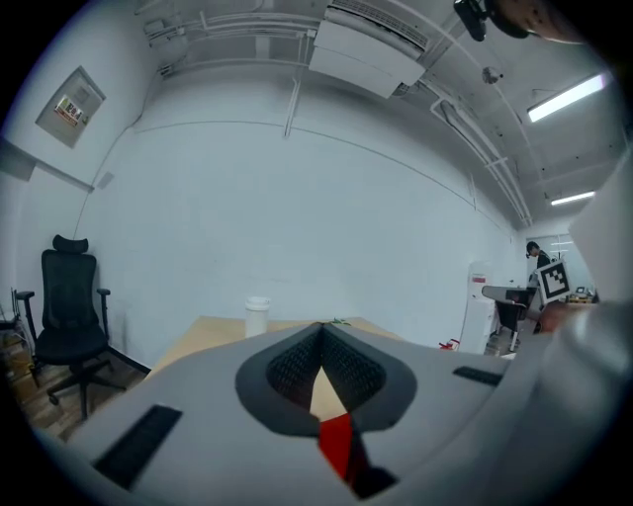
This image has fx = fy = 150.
Q1. How far away does the spot at pixel <311, 247> sit from the point where this was shot?
A1. 0.952 m.

Q2. Is the gap between the camera and the spot at pixel <356, 135> smaller than 2 m? Return a boolean.
A2. True

Q3. Can you tell if the spot at pixel <370, 213> is more than 3 m away from the camera? Return a boolean.
A3. False

Q4. Distance from camera to the spot at pixel <368, 300>: does it exceed 0.8 m? Return a boolean.
A4. True

